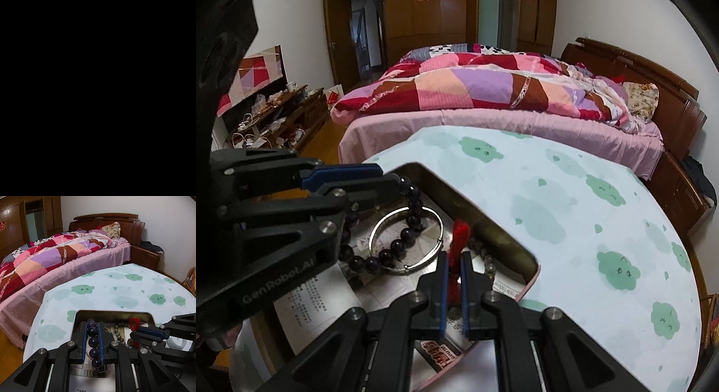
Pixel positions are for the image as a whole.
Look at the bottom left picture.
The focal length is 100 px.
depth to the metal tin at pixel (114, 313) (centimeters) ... 16.8
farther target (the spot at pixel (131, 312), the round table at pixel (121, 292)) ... round table at pixel (121, 292)
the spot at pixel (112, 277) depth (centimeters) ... 31.8
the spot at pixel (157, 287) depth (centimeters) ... 29.1
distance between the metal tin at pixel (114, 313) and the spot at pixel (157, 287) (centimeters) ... 22.8
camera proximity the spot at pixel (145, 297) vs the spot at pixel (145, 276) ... spot at pixel (145, 297)
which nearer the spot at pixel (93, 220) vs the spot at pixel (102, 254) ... spot at pixel (102, 254)
